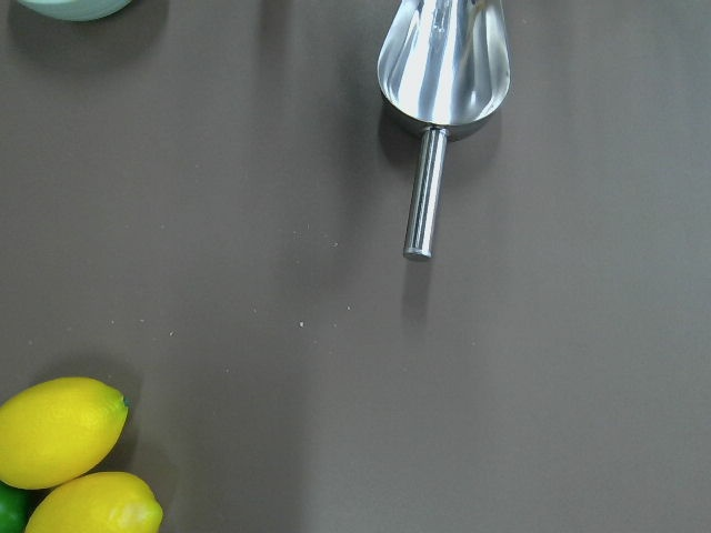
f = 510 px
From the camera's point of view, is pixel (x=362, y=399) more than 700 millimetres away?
no
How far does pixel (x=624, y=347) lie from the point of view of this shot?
approx. 377 millimetres
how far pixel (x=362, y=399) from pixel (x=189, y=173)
approx. 219 millimetres
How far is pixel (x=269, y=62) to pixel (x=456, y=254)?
approx. 216 millimetres
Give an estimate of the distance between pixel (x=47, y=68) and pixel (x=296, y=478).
approx. 382 millimetres
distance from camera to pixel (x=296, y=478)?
approx. 367 millimetres
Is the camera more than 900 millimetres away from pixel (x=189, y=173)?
no
